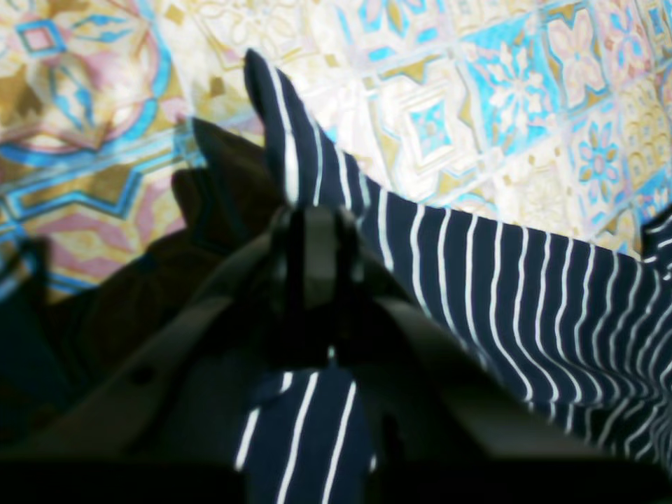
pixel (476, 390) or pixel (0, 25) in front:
Pixel (476, 390)
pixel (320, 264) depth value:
10 centimetres
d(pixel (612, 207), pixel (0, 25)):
42 centimetres
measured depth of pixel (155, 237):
15 centimetres
